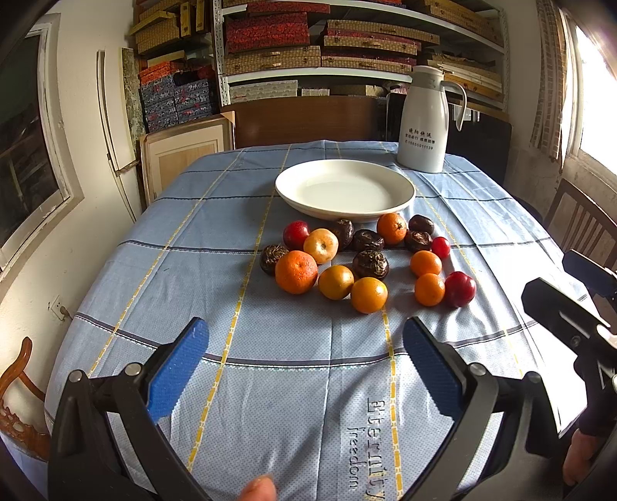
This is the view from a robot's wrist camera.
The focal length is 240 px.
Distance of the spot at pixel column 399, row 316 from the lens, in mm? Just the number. 232
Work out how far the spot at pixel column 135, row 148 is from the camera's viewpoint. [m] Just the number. 1.141
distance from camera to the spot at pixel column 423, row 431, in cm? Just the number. 13.1
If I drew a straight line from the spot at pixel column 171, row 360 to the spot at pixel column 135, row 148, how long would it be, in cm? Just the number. 166.6
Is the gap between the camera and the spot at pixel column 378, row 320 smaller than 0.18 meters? nope
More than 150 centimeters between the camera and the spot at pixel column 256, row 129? nope
